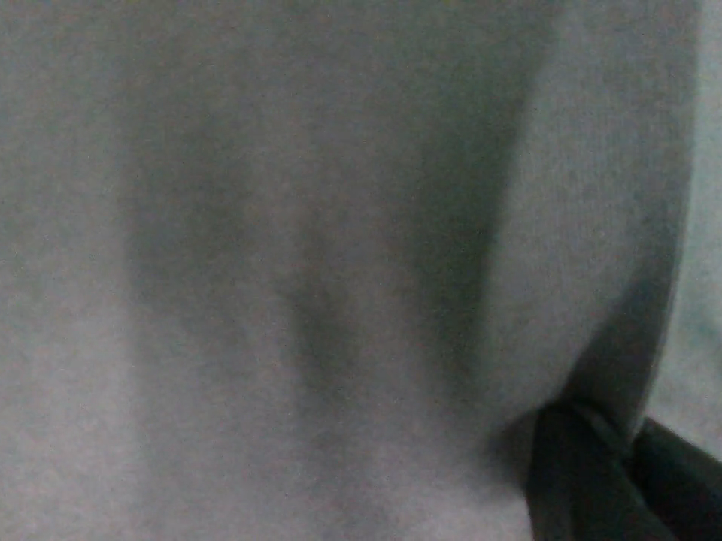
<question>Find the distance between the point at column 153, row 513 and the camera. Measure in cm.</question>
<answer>12.1 centimetres</answer>
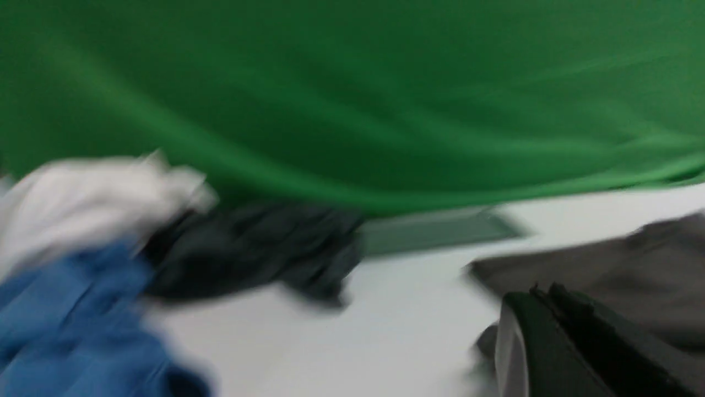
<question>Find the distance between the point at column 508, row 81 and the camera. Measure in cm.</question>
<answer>66.4 centimetres</answer>
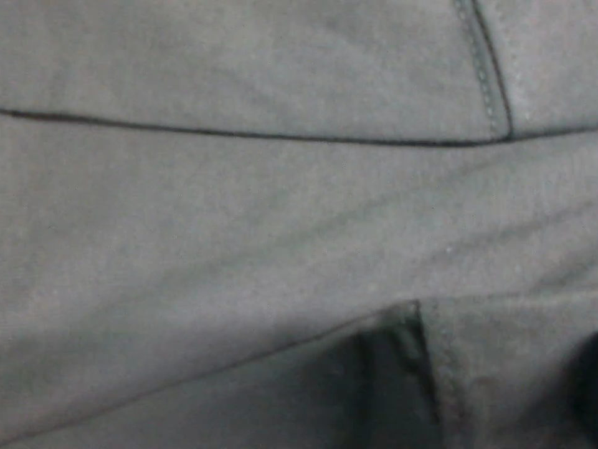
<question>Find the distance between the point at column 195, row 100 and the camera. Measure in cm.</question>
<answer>11.8 centimetres</answer>
